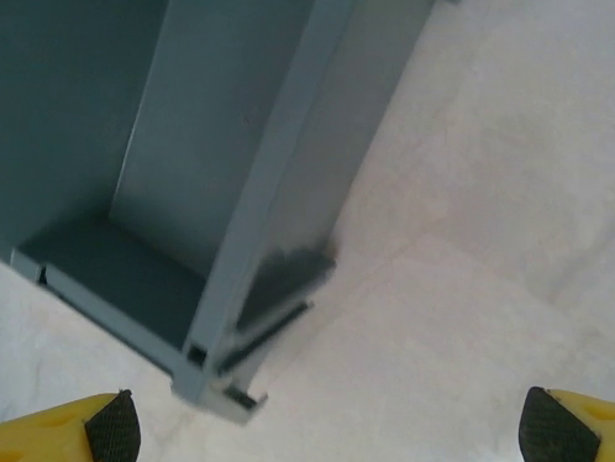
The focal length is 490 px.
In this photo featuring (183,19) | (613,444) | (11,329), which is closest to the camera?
(613,444)

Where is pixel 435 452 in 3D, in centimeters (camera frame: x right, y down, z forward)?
(6.5, 11.3, 24.3)

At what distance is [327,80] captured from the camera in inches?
4.71

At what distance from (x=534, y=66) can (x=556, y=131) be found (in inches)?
1.13

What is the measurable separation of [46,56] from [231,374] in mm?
161

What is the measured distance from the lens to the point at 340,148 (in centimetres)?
18.3

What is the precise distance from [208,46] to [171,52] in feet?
0.075

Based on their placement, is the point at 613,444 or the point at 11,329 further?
the point at 11,329

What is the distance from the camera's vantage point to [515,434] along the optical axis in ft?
0.742

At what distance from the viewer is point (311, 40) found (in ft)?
0.384

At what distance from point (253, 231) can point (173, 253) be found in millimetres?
162

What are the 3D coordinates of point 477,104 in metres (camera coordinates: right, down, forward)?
(0.074, -0.055, 0.208)

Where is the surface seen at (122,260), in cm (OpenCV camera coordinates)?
(-9.9, 1.6, 26.3)

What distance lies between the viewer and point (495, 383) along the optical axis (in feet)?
0.740

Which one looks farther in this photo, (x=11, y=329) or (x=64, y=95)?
(x=11, y=329)

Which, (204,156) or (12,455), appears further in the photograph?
(204,156)

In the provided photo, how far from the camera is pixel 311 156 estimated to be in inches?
6.12

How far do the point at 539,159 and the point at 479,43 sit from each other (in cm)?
5.5

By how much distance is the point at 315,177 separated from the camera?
0.169 m

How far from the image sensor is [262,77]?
0.243m

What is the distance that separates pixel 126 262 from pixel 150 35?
0.395ft

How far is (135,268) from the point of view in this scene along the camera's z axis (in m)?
0.261

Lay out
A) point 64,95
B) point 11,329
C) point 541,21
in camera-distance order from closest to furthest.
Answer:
point 541,21
point 64,95
point 11,329
